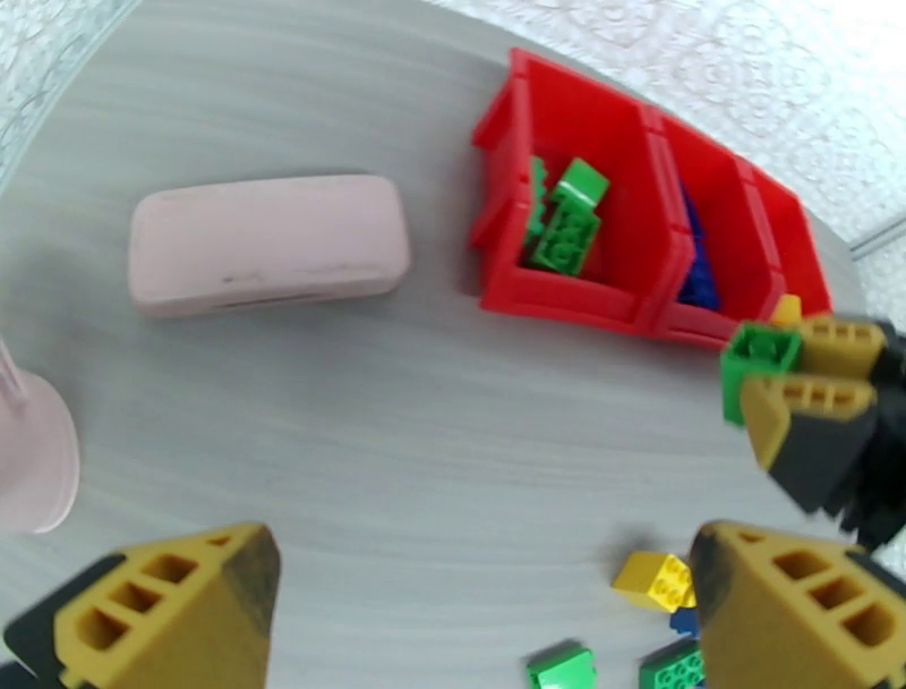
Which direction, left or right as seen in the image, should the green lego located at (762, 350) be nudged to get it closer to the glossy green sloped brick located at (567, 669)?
Left

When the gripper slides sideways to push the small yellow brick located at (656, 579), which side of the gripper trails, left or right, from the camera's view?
Left

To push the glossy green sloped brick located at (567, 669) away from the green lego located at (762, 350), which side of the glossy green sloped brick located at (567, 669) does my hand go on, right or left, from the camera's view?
Right

